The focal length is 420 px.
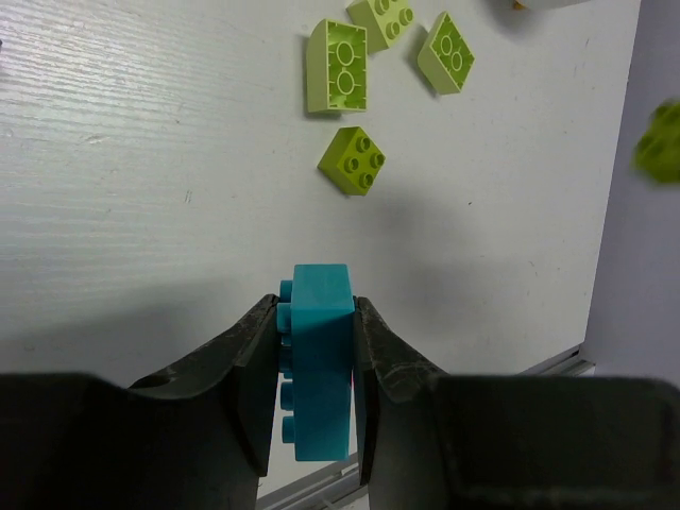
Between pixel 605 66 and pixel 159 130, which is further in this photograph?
pixel 605 66

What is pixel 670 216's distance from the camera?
61.0 centimetres

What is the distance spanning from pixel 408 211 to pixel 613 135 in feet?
1.522

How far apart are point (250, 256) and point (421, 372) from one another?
0.179m

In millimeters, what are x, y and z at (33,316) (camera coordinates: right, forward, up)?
(-131, 181, -25)

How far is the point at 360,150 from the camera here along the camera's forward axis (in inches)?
10.22

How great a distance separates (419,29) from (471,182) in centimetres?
14.1

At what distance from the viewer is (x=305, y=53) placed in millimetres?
246

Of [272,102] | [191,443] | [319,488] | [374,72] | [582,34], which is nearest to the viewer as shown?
[191,443]

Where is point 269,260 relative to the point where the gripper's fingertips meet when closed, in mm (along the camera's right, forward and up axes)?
(-33, 106, 16)

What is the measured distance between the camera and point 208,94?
0.214 m

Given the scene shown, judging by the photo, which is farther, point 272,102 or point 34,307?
point 272,102

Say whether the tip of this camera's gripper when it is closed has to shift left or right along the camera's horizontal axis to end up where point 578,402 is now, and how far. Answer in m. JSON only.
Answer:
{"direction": "right", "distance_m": 0.025}

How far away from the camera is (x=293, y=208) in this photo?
26.0 centimetres

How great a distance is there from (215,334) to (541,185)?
40.7cm

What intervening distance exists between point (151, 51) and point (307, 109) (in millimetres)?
93

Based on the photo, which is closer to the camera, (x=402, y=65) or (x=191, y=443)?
(x=191, y=443)

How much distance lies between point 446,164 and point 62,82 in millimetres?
277

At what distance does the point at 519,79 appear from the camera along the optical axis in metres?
0.406

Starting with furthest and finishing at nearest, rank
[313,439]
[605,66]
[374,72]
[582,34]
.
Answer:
[605,66], [582,34], [374,72], [313,439]

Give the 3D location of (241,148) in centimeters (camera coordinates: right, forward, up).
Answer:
(-5.0, 23.0, 6.1)

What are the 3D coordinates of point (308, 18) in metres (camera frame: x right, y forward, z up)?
(-0.014, 0.244, 0.141)

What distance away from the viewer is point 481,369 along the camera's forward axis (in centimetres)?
46.2

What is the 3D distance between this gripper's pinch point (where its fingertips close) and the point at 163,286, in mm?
106

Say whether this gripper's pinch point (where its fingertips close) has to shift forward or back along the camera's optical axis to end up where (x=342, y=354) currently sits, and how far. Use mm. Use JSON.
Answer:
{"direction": "back", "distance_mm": 21}

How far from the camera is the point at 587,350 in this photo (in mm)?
711

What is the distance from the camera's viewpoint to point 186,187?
0.703 feet
